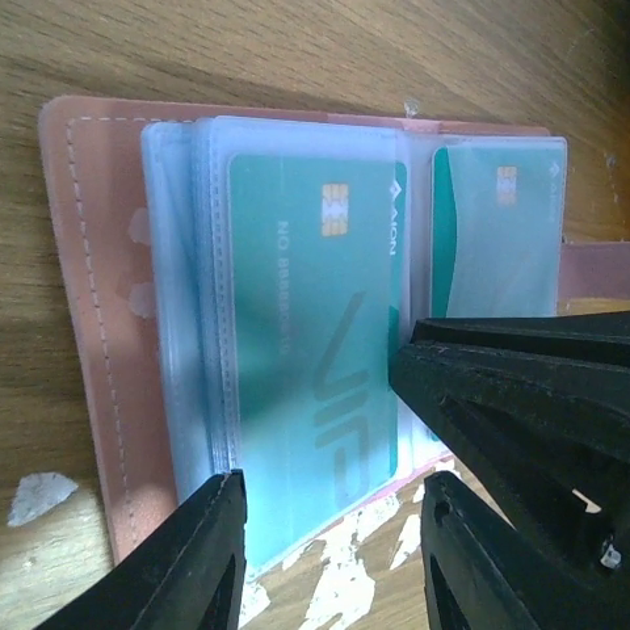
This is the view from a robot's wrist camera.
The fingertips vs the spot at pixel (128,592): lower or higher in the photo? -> higher
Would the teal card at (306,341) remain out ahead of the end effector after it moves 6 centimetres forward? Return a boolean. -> false
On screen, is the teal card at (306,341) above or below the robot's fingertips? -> above
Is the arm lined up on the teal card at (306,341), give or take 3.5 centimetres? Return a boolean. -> true
